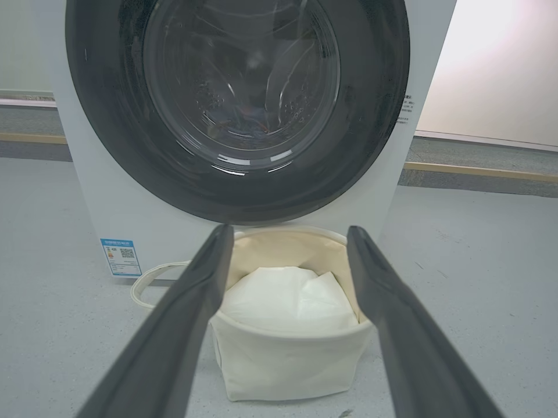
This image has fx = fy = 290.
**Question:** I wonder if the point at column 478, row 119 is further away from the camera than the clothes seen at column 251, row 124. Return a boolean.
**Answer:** true

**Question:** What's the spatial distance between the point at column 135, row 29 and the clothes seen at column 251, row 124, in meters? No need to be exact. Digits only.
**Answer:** 0.21

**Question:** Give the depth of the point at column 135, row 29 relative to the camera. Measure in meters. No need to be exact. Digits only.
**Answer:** 0.40

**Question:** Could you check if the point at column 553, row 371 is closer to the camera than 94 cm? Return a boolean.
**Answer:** true

